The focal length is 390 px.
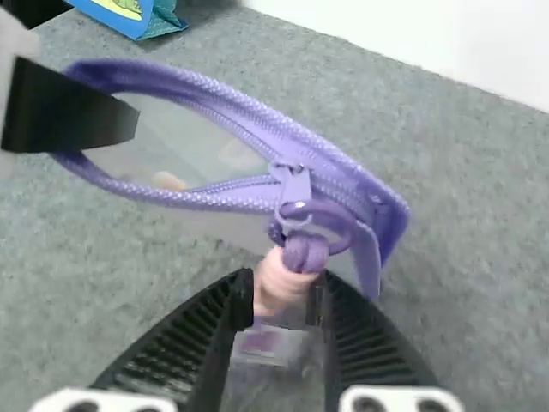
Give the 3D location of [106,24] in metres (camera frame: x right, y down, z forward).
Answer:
(-0.242, -0.251, 0.534)

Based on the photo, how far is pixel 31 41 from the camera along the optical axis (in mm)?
92

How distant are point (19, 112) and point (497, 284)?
0.30m

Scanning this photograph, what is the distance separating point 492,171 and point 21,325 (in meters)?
0.40

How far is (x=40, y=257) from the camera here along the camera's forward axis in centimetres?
31.4

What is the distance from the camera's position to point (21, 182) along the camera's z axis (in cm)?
36.4

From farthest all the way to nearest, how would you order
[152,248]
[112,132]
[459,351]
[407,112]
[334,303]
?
[407,112], [152,248], [459,351], [112,132], [334,303]

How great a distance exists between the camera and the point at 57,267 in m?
0.31

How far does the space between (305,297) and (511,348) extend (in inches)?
8.31

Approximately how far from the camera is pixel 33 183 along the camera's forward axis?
14.33 inches

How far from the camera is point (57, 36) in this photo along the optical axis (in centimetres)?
52.7

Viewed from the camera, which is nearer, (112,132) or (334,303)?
(334,303)

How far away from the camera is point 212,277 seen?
0.30 meters

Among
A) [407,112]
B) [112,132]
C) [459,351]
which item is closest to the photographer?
[112,132]

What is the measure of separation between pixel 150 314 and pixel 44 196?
6.50 inches

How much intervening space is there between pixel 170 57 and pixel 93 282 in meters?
0.31

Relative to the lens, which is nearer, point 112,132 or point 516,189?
point 112,132

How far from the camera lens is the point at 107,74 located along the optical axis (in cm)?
12.9

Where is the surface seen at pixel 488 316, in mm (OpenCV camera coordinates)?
(144, 77, 273)

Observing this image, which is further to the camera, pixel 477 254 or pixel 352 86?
pixel 352 86

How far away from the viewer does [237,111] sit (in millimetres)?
122

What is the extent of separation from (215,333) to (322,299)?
1.33 inches

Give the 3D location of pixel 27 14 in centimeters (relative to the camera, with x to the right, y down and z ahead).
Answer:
(-47.0, -35.3, 70.5)
